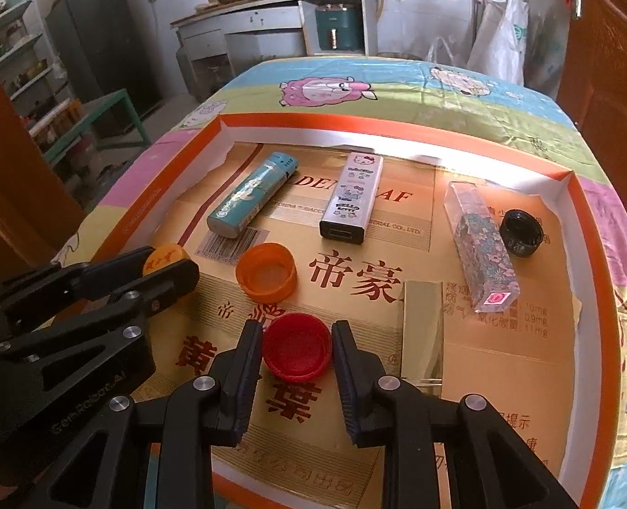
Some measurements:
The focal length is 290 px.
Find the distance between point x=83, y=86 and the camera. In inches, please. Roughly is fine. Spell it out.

Fifty-five inches.

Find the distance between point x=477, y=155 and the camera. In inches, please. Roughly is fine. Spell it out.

Seven inches.

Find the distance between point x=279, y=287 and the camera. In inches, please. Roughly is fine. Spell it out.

Five inches.

